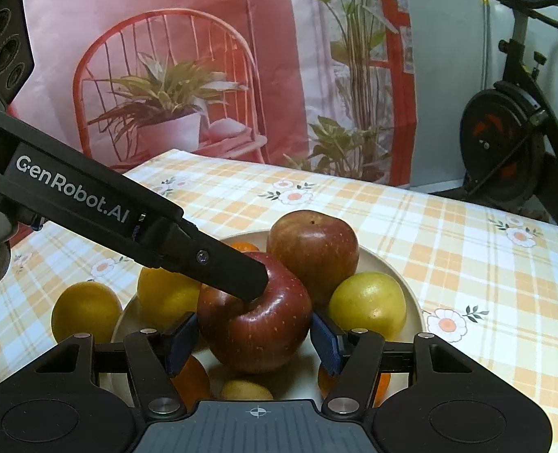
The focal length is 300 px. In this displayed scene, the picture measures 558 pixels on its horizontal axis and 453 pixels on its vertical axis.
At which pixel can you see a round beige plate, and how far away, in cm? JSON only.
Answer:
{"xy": [411, 301], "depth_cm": 17.1}

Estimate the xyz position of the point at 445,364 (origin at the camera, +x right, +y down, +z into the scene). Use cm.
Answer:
(4.9, 3.9, 7.2)

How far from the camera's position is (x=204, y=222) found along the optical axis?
1.094ft

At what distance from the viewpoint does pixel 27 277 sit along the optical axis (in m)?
0.276

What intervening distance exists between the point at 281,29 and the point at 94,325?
26.99 inches

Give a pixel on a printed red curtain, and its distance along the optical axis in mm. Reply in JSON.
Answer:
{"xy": [228, 62], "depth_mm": 590}

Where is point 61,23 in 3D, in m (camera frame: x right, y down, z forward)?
(-0.423, -0.426, 0.389)

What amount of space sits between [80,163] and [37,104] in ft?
2.104

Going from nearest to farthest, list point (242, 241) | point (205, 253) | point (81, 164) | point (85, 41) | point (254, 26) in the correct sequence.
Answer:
point (81, 164), point (205, 253), point (242, 241), point (85, 41), point (254, 26)

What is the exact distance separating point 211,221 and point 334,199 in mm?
141

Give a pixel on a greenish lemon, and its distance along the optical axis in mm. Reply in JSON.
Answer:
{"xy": [366, 307], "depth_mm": 156}

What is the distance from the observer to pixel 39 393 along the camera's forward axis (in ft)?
0.144

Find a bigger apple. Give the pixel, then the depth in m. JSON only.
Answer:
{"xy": [313, 252], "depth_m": 0.181}

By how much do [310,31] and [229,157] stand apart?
0.375 metres

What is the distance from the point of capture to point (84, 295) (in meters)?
0.172

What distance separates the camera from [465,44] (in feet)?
3.361

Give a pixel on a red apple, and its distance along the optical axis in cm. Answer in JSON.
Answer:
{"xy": [256, 319], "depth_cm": 12.4}

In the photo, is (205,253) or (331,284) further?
(331,284)

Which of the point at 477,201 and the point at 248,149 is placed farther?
the point at 477,201

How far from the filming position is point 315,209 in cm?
33.2

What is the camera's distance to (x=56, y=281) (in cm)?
26.6

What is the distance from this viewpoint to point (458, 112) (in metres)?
1.186
